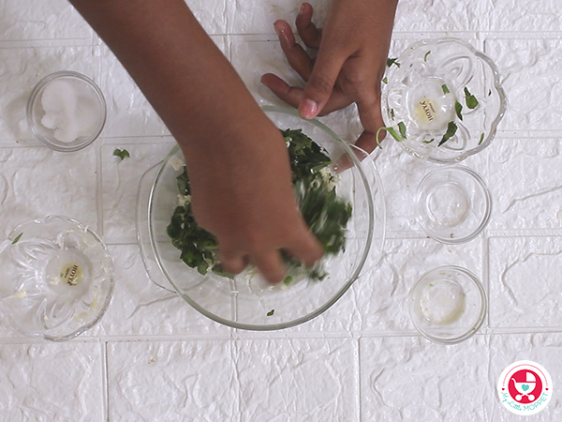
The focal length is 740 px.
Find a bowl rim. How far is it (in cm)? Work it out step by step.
Pixel: (339, 292)
Edge pixels: (176, 290), (378, 181)
Span in pixels = √((378 − 176)² + (290 − 181)²) = 230 px
Actual span ≈ 20.5 cm
Distance = focal length × actual span ÷ span in pixels = 740 × 20.5 ÷ 230 = 66.0 cm
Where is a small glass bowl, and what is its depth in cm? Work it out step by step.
Pixel: (443, 99)
Edge pixels: (417, 42), (468, 156)
Span in pixels = √((468 − 417)² + (156 − 42)²) = 125 px
Actual span ≈ 11.8 cm
Distance = focal length × actual span ÷ span in pixels = 740 × 11.8 ÷ 125 = 69.9 cm
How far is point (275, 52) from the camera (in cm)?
71.3
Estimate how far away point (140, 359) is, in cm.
71.3
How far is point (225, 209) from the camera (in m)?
0.560
